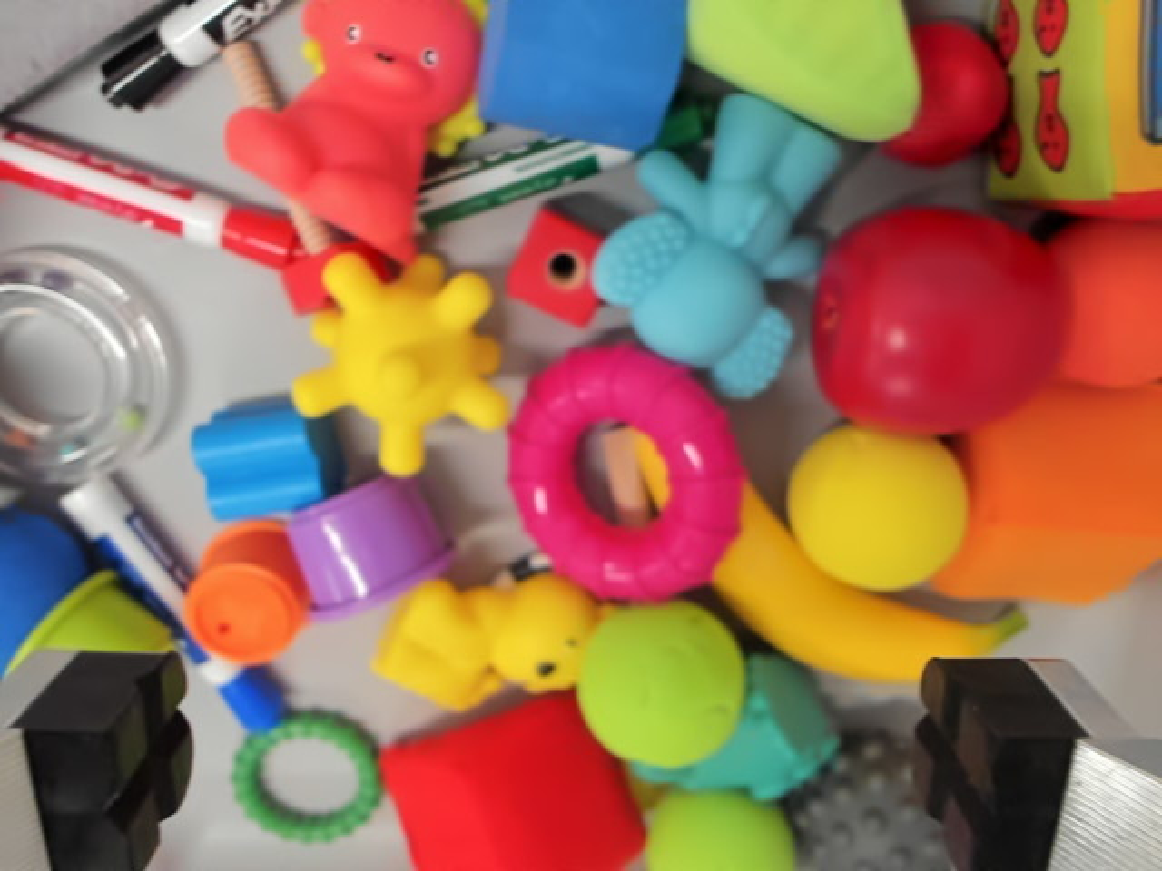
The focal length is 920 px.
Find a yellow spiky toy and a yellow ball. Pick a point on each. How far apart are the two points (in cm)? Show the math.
Yellow spiky toy: pixel (409, 363), depth: about 29.0 cm
Yellow ball: pixel (877, 499), depth: about 31.4 cm
Gap across the image: about 16.1 cm
Depth gap = 31.4 - 29.0 = 2.4 cm
Distance = sqrt(gap across the image^2 + depth gap^2) = sqrt(16.1^2 + 2.4^2) = 16.3 cm
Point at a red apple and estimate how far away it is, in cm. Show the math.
Location: (941, 307)
Edge pixels: (930, 435), (953, 211)
Size in pixels = sqrt((953 - 930)^2 + (435 - 211)^2) = 225 px
True size: about 7.2 cm
Depth = focal length * true size / size in pixels = 920 * 7.2 / 225 = 29.4 cm
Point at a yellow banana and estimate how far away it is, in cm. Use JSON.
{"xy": [854, 634], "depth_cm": 35.2}
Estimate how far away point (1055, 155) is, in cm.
28.1
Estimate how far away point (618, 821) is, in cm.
37.6
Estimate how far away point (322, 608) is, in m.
0.33
